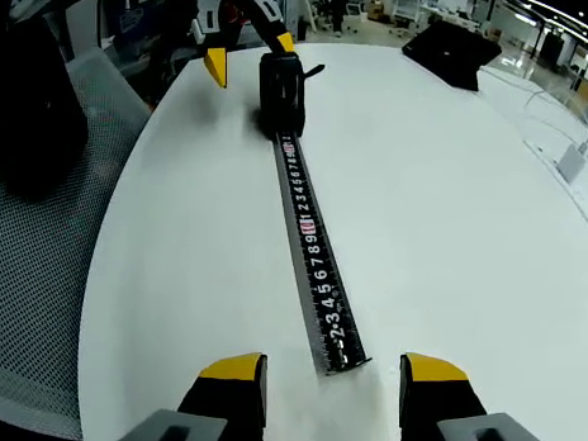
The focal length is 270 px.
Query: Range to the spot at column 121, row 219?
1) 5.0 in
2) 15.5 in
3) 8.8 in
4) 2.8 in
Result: 3
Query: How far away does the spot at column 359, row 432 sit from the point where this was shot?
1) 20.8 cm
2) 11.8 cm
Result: 2
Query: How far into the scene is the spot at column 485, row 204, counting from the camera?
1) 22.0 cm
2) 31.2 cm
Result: 1
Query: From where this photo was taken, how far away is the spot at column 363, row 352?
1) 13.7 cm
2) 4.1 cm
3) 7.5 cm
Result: 1
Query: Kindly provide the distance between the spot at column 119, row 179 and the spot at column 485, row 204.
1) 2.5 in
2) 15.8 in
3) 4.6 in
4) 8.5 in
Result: 2
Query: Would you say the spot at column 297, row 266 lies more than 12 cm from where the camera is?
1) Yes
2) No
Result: 1
